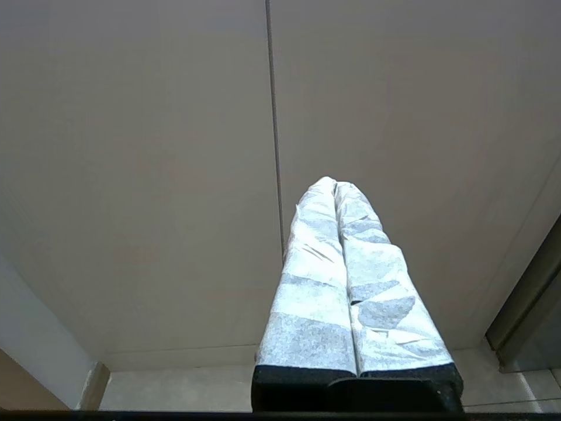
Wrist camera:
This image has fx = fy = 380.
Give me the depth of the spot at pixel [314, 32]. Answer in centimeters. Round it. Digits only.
55
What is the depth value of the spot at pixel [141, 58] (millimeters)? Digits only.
572
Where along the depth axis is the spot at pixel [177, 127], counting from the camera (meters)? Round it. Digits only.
0.65
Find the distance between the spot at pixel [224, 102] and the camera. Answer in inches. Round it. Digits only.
24
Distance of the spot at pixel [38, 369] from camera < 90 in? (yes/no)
yes
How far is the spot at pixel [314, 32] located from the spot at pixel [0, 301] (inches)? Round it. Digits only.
34
